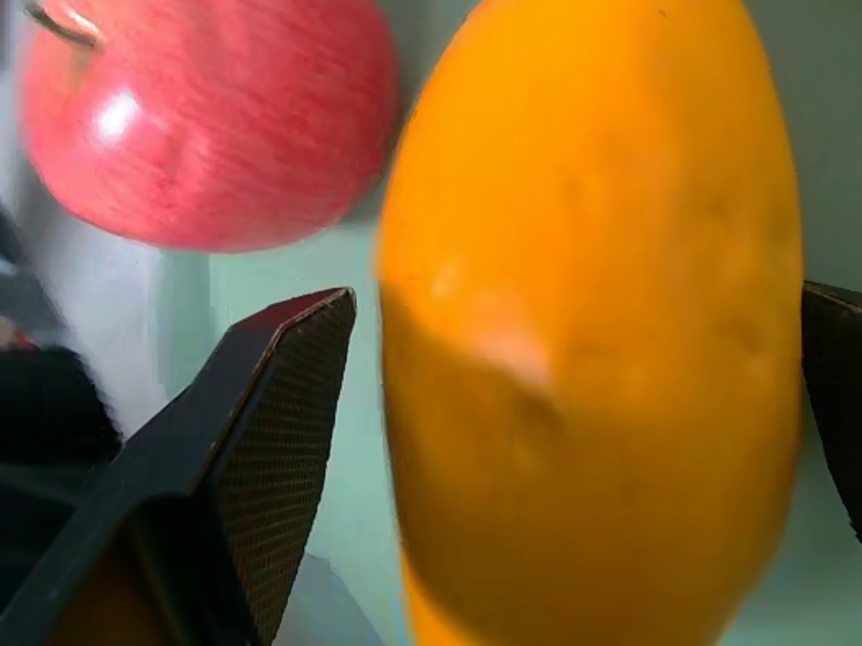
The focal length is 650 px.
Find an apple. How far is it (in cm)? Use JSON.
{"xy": [210, 80], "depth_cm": 11.0}
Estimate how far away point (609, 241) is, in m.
0.066
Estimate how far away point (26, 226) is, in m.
0.297
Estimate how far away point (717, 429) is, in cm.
6.6
